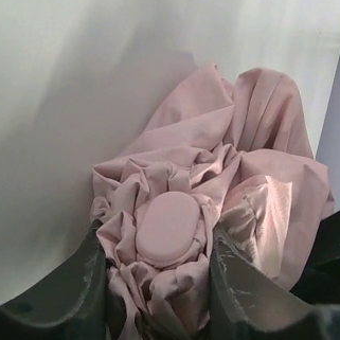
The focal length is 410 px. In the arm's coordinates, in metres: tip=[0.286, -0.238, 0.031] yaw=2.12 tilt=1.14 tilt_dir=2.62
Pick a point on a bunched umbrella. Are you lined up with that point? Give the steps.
Bunched umbrella: pixel (248, 139)
Going straight down, the gripper lands at: (91, 209)
Gap right in the image ≈ 0.056 m
Gap up in the image ≈ 0.019 m
Image right, in the arm's axes = (cos(yaw), sin(yaw)) = (cos(2.12), sin(2.12)) = (-0.522, 0.853)
Image up, in the arm's axes = (-sin(yaw), cos(yaw)) = (-0.853, -0.522)
Move = gap right × image right + gap up × image up = 0.056 × (-0.522, 0.853) + 0.019 × (-0.853, -0.522) = (-0.045, 0.038) m
Goal = tip + move = (0.286, -0.238) + (-0.045, 0.038) = (0.241, -0.200) m
Distance to move = √((-0.045)² + 0.038²) = 0.059 m
Lined up (within 0.02 m)? 0.059 ≥ 0.02, so no
